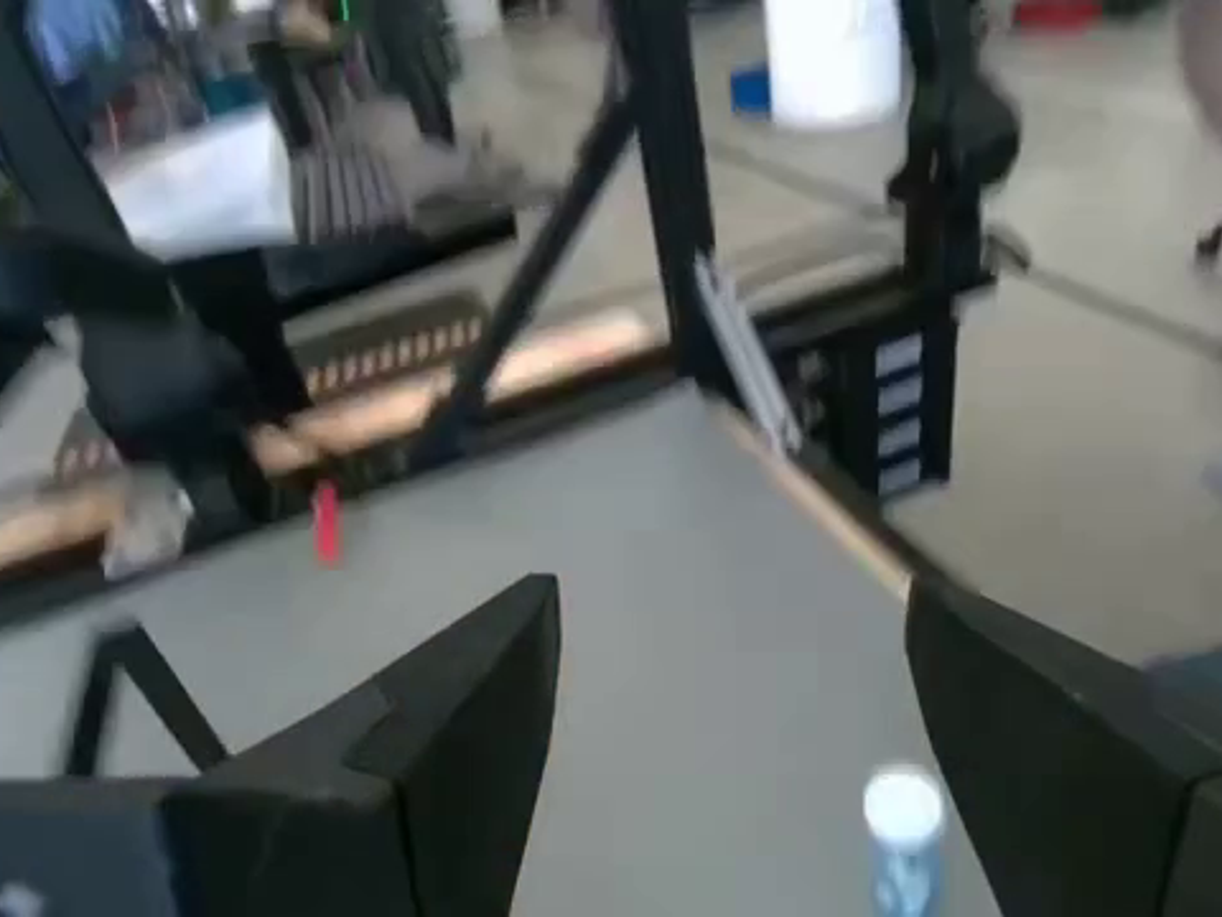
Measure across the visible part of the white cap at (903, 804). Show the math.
Real size ≈ 2.7 cm
Endpoints: (903, 765), (903, 844)
Size in pixels = 844 - 765 = 79 px
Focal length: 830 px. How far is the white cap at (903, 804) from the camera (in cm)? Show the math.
Depth = focal length × real size / size in pixels = 830 × 2.7 / 79 = 28.4 cm
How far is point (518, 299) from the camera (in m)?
0.548
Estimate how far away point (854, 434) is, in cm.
70.9
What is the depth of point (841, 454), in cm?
71.5
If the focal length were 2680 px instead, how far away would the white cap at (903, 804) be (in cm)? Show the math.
Depth = focal length × real size / size in pixels = 2680 × 2.7 / 79 = 91.6 cm
